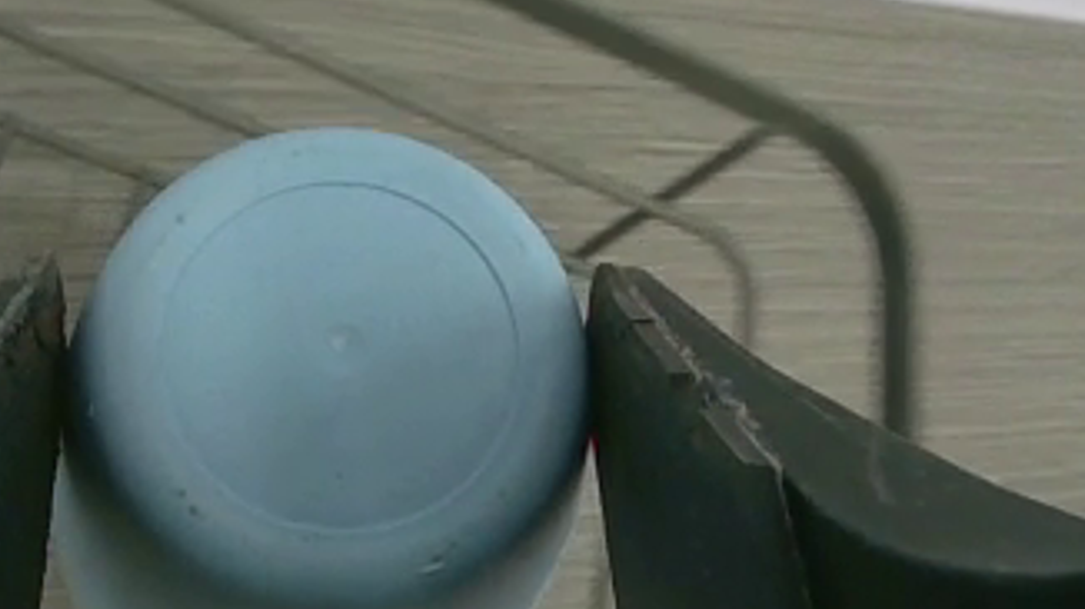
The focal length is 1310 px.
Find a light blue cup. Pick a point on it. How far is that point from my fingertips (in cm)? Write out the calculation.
Where the fingertips would meet: at (346, 300), depth ≈ 14.9 cm
Light blue cup: at (317, 497), depth ≈ 13.7 cm
Ahead = object depth − fingertip depth = 13.7 − 14.9 = -1.2 cm
Right of the fingertips ≈ -0.3 cm
Down from the fingertips ≈ 1.9 cm
Total distance = √(ahead² + right² + down²) = √((-1.2)² + (-0.3)² + 1.9²) = 2.3 cm
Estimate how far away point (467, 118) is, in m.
0.339
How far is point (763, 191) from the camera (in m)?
0.369
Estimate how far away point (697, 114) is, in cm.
37.2
